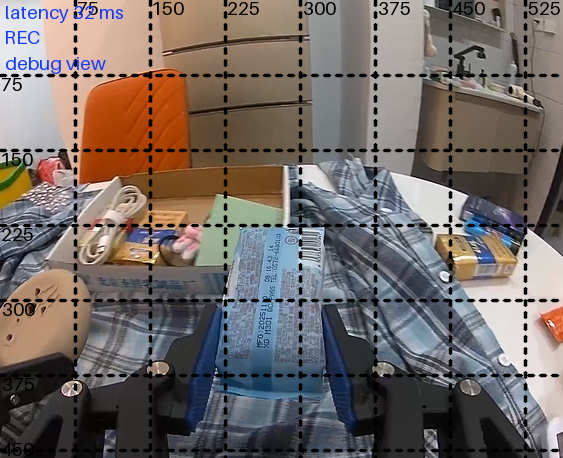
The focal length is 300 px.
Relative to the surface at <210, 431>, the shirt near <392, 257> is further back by 8.7 cm.
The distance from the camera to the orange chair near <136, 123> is 62.0 cm.
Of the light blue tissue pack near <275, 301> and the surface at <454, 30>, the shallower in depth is the light blue tissue pack near <275, 301>.
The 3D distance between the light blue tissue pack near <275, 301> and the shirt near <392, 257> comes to 15.5 cm.
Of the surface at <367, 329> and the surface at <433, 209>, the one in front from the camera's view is the surface at <367, 329>.
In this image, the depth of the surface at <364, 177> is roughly 39.6 cm.
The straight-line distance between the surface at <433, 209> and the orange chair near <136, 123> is 64.4 cm.
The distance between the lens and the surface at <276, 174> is 36.9 cm.
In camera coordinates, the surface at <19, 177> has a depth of 36.1 cm.
